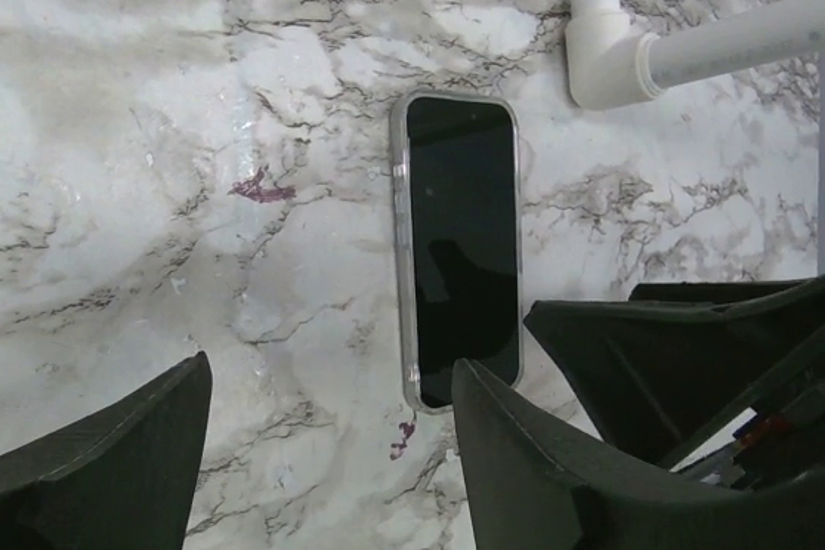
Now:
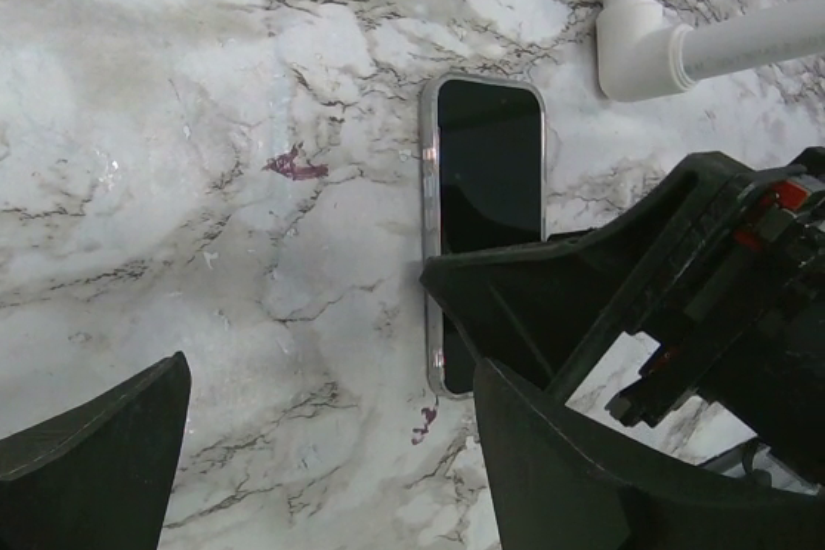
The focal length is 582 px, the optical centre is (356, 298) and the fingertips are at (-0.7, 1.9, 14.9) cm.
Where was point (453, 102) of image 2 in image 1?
[422, 118]
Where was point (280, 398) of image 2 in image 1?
[253, 420]
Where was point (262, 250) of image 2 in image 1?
[230, 274]
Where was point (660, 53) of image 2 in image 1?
[627, 62]
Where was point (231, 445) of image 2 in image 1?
[205, 469]
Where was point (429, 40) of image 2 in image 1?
[395, 58]
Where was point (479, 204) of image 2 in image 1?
[452, 218]
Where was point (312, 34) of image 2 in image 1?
[275, 57]
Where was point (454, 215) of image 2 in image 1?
[427, 230]
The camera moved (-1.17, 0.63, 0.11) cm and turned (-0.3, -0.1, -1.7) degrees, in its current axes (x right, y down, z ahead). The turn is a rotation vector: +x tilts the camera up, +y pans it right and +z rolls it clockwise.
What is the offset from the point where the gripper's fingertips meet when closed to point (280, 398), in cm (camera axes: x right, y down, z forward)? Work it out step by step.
Same point in image 1: (253, 420)
Lens distortion: small
Without the rotation = (253, 420) rotated by (0.3, 0.1, 1.7) degrees = (251, 414)
Parallax in x = 251 - 280 = -29 px
Pixels from centre = 251 - 356 = -105 px
Depth = (focal length · move right - pixels from centre · move ahead) / parallax = (582 · (-1.17) - (-105) · 0.11) / (-29) = (-680.94 - (-11.55)) / (-29) = -669.39 / (-29) = 23.1 cm
Right of the camera = (x - centre x) · depth / focal length = (280 - 356) · 23.1 / 582 = -3.0 cm
Down from the camera = (y - centre y) · depth / focal length = (398 - 298) · 23.1 / 582 = 4.0 cm
From the fingertips = (right, down, depth) - fingertips = (-3.0, 4.0, 23.1) - (-0.7, 1.9, 14.9) = (-2.3, 2.1, 8.2) cm
If I closed now, would that point be between the fingertips? no
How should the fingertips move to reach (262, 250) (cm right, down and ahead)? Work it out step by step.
Same point in image 1: (230, 274)
Lens distortion: small
Without the rotation = (230, 274) rotated by (0.3, 0.1, 1.7) degrees = (232, 267)
Parallax in x = 232 - 262 = -30 px
Pixels from centre = 232 - 356 = -124 px
Depth = (focal length · move right - pixels from centre · move ahead) / parallax = (582 · (-1.17) - (-124) · 0.11) / (-30) = (-680.94 - (-13.64)) / (-30) = -667.3 / (-30) = 22.2 cm
Right of the camera = (x - centre x) · depth / focal length = (262 - 356) · 22.2 / 582 = -3.6 cm
Down from the camera = (y - centre y) · depth / focal length = (250 - 298) · 22.2 / 582 = -1.8 cm
From the fingertips = (right, down, depth) - fingertips = (-3.6, -1.8, 22.2) - (-0.7, 1.9, 14.9) = (-2.9, -3.7, 7.3) cm
If I closed now, would that point be between the fingertips? no
